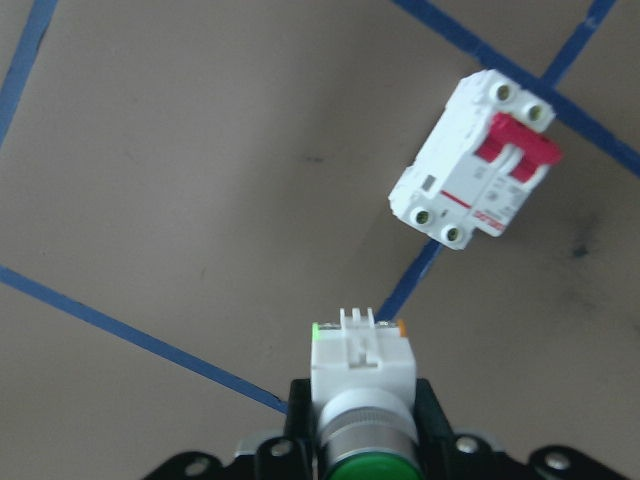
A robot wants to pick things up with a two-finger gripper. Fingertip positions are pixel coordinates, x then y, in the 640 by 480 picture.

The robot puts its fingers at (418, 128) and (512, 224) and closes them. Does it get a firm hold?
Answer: Yes

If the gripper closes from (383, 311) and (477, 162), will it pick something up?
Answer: No

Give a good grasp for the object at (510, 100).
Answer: [[417, 243], [528, 79]]

